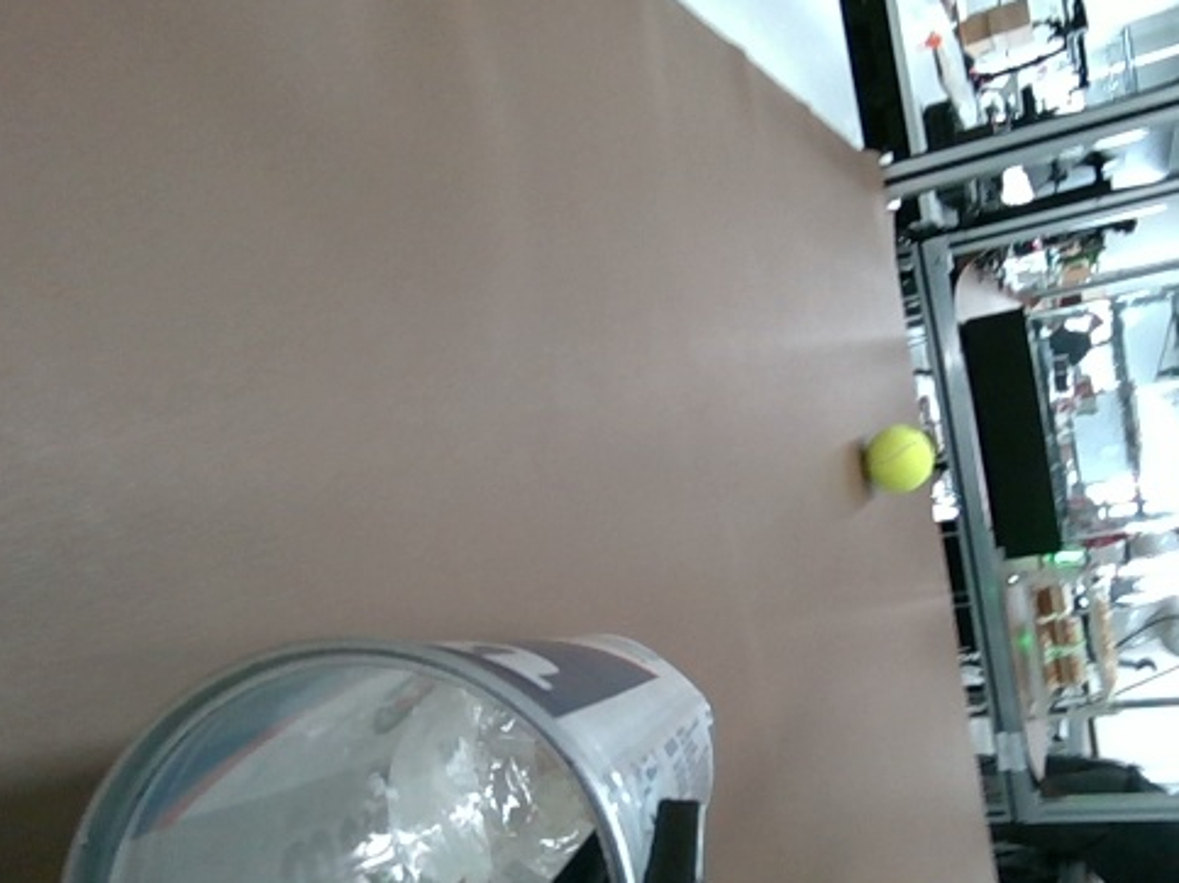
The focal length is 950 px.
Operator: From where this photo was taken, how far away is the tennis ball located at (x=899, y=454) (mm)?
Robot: approximately 945 millimeters
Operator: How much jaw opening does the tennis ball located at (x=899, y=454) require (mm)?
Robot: approximately 68 millimeters
